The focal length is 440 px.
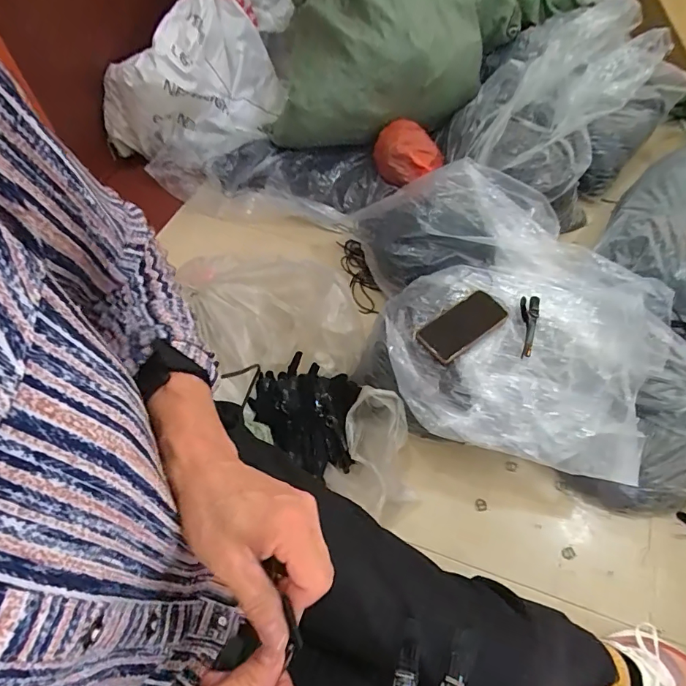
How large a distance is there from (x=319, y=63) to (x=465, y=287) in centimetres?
68.8

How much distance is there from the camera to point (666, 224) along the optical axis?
99.4 cm

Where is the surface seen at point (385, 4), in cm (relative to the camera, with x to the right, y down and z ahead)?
(8.4, -65.6, 87.8)

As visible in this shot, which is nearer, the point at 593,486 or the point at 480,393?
the point at 480,393

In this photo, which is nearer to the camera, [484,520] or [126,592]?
[126,592]

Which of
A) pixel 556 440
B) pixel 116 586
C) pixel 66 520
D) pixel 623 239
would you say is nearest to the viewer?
pixel 66 520

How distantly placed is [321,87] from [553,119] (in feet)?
1.981

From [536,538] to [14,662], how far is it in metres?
0.780

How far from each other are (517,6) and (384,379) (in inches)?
40.71

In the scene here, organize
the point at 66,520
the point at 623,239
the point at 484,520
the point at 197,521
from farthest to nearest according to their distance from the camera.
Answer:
the point at 623,239, the point at 484,520, the point at 197,521, the point at 66,520

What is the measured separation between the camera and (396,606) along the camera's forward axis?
34.3 centimetres

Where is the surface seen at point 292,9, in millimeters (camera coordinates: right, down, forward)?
(-119, -811, 1115)

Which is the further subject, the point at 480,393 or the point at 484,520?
the point at 484,520

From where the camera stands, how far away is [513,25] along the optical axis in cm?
120.8

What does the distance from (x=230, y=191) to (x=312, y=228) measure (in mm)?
235

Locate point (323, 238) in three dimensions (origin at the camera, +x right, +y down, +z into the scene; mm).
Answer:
(-47, -262, 1121)

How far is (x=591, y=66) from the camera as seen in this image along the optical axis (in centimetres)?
113.0

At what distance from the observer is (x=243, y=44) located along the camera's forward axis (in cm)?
112.1

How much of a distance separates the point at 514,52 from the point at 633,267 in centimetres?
78.3

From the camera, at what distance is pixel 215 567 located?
246 millimetres

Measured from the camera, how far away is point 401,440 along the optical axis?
734 mm

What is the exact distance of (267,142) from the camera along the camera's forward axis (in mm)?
1180

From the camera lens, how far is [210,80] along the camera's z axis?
1.173 m
